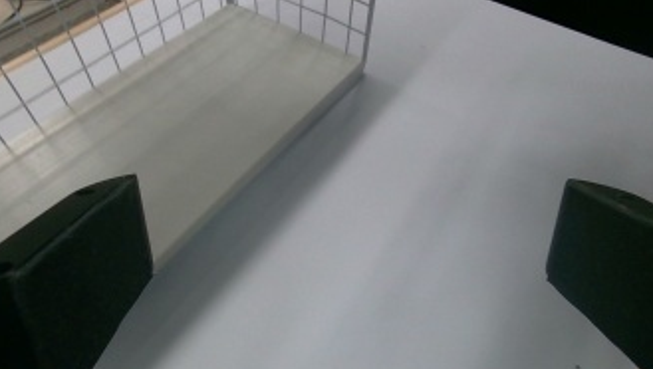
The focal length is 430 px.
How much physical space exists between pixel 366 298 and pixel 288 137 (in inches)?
5.24

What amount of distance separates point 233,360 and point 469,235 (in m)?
0.17

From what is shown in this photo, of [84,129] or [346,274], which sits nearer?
[346,274]

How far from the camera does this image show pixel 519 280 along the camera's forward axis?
0.888ft

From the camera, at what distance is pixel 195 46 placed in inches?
14.93

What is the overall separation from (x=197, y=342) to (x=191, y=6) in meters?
0.33

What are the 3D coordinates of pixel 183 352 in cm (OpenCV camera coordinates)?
(-7.8, 9.2, 22.9)

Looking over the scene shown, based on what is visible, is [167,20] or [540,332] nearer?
[540,332]

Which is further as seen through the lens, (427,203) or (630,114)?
(630,114)

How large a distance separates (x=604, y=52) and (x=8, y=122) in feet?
1.75

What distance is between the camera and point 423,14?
1.515 feet

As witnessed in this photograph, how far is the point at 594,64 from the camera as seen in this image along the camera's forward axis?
1.379 feet

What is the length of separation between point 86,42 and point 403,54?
29.4 centimetres

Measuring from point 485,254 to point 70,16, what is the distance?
5.701ft

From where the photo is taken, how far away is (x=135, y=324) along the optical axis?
23.7cm

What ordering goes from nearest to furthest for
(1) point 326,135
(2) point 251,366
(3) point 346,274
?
(2) point 251,366 → (3) point 346,274 → (1) point 326,135

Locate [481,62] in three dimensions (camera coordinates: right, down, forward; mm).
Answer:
(146, -115, 414)

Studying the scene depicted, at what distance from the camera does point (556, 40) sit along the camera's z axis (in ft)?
1.45

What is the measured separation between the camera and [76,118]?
0.32 m

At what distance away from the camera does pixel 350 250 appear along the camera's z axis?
277 mm

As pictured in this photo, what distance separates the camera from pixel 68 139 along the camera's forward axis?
302 mm

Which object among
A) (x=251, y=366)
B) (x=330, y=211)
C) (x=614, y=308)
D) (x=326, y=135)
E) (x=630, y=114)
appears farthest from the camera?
(x=630, y=114)

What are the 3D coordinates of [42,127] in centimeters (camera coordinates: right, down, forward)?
(-20.5, -4.1, 30.8)
